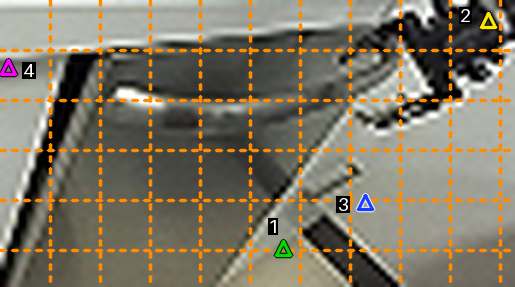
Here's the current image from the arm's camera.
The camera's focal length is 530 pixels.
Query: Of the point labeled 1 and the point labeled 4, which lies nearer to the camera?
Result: the point labeled 4
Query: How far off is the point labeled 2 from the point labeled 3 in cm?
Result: 90.4 centimeters
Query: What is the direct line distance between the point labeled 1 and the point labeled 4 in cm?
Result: 128.7 centimeters
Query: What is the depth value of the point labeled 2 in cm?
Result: 62.8 centimeters
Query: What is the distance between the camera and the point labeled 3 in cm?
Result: 148.1 centimeters
